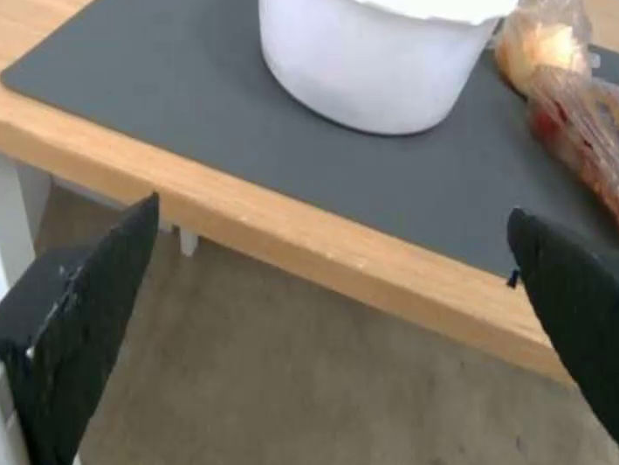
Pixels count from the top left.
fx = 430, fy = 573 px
<question>ok so the spot at pixel column 388, row 379 and the white bowl at column 378, row 14, which one is further away from the camera in this shot</question>
<answer>the spot at pixel column 388, row 379</answer>
<question>What depth would a depth sensor at the camera report for the spot at pixel column 71, row 78? No need to be exact.</question>
<answer>31 cm</answer>
<question>How much distance lies between the spot at pixel column 364, row 167 and the white bowl at column 378, row 14, point to point? No need to be exact.</question>
<answer>9 cm</answer>
<question>nearer the camera? the spot at pixel column 488, row 281 or the spot at pixel column 180, row 373</question>
<answer>the spot at pixel column 488, row 281</answer>
<question>Could you check which is nearer to the camera, the spot at pixel column 524, row 461 or the spot at pixel column 364, row 167?</question>
<answer>the spot at pixel column 364, row 167</answer>
<question>Estimate depth: the spot at pixel column 421, row 373. No need to be exact.</question>
<answer>116 cm</answer>
<question>Find the real distance, not the image one, between the spot at pixel column 488, row 281 and the spot at pixel column 524, row 461. No need to be exact.</question>
<answer>98 cm</answer>
